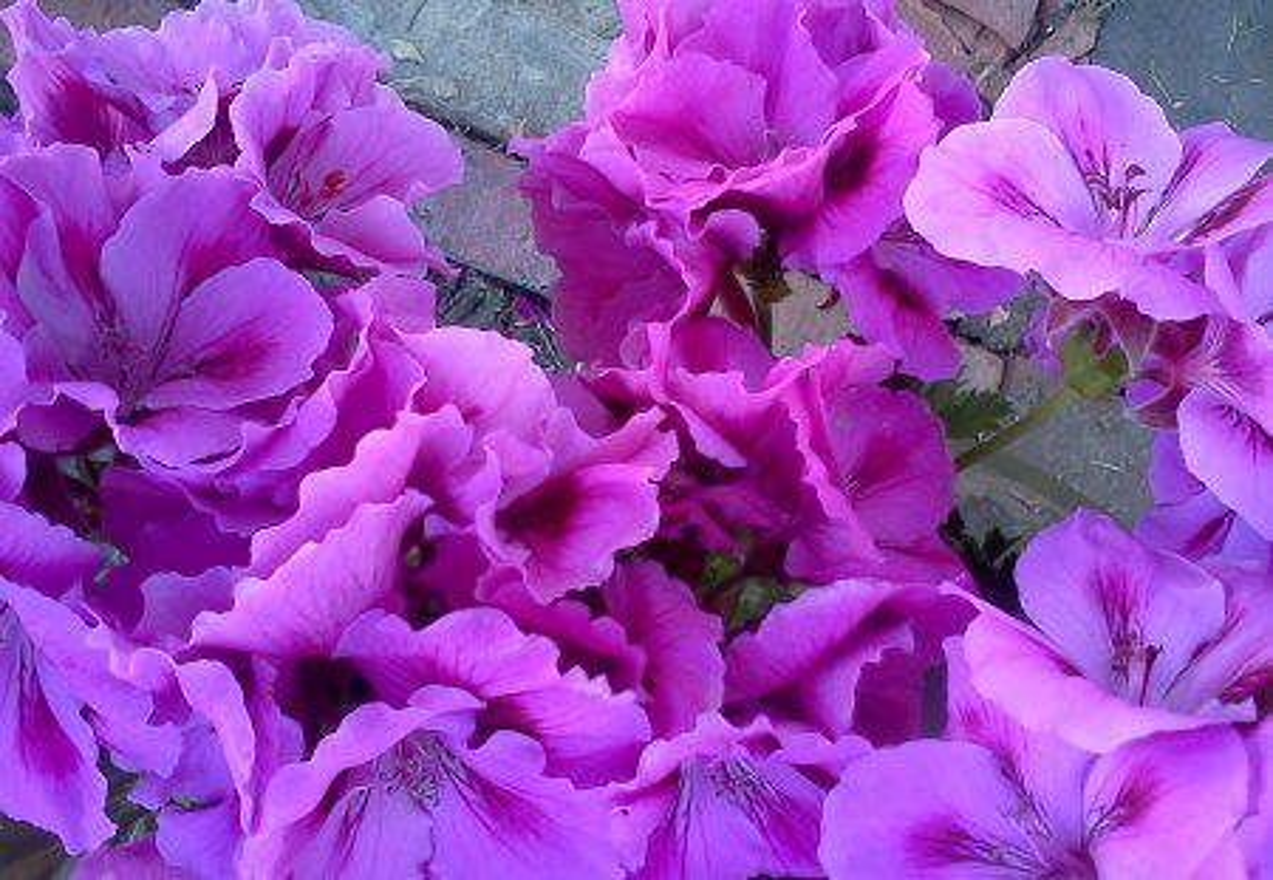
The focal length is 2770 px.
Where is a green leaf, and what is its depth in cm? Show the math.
Pixel: (968, 408)
Edges: (926, 397), (1011, 420)
Size in pixels = √((1011 - 926)² + (420 - 397)²) = 88 px
Physical size ≈ 1.8 cm
Depth = focal length × physical size / size in pixels = 2770 × 1.8 / 88 = 56.7 cm
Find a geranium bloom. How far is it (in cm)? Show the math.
Pixel: (796, 454)
Edges: (601, 374), (957, 564)
Size in pixels = √((957 - 601)² + (564 - 374)²) = 404 px
Physical size ≈ 6.4 cm
Depth = focal length × physical size / size in pixels = 2770 × 6.4 / 404 = 43.9 cm
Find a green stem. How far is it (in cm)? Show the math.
Pixel: (1016, 428)
Edges: (957, 465), (1076, 391)
Size in pixels = √((1076 - 957)² + (465 - 391)²) = 140 px
Physical size ≈ 2.4 cm
Depth = focal length × physical size / size in pixels = 2770 × 2.4 / 140 = 47.5 cm
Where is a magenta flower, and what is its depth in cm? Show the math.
Pixel: (504, 689)
Edges: (355, 623), (640, 745)
Size in pixels = √((640 - 355)² + (745 - 623)²) = 310 px
Physical size ≈ 4.6 cm
Depth = focal length × physical size / size in pixels = 2770 × 4.6 / 310 = 41.1 cm
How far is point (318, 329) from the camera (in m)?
0.425
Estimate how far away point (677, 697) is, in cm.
42.2
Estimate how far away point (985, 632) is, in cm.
40.5
